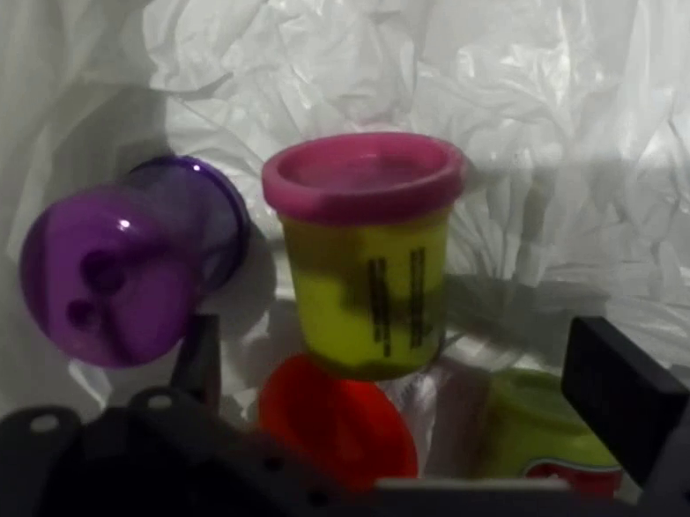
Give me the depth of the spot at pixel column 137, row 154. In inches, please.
Somewhere near 7.6 in.
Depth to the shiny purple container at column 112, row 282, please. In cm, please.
It's roughly 14.8 cm from the lens.
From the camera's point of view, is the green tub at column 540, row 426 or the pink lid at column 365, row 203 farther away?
I think the green tub.
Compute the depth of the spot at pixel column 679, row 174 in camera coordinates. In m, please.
Looks like 0.180 m.
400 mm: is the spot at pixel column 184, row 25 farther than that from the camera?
No
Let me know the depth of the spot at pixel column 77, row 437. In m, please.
Roughly 0.102 m.
